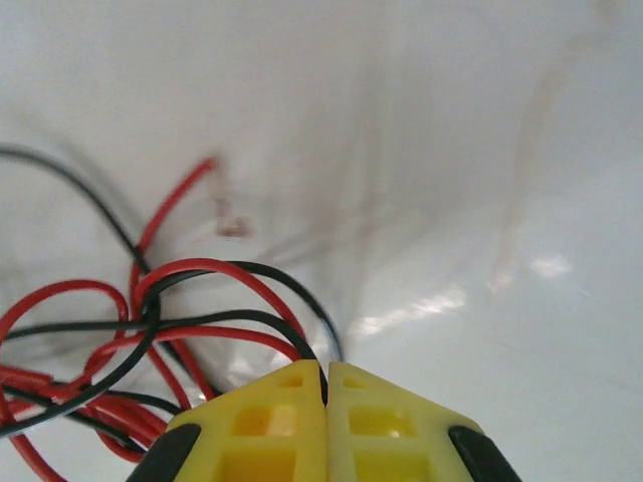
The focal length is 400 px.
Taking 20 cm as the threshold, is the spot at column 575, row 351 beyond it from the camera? No
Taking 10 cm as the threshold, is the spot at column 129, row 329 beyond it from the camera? Yes
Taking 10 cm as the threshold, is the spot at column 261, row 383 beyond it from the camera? No
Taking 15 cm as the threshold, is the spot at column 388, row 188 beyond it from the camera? No
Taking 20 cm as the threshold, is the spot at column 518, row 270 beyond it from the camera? No
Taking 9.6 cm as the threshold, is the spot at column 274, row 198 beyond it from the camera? Yes
